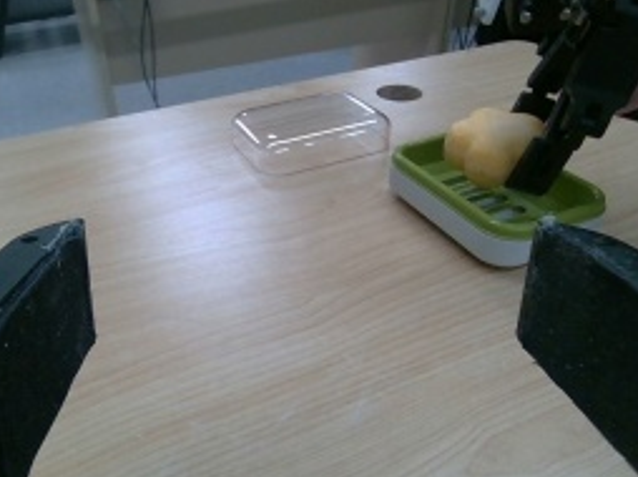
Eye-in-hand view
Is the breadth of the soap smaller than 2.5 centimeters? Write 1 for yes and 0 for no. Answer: 0
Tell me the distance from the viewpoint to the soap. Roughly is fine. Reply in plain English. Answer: Relative to the camera, the soap sits at a depth of 35 centimeters.
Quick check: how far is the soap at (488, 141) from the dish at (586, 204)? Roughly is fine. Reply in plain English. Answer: A string stretched from the soap to the dish would measure 7 centimeters.
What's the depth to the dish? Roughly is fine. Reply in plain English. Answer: The distance between the lens and the dish is 34 centimeters.
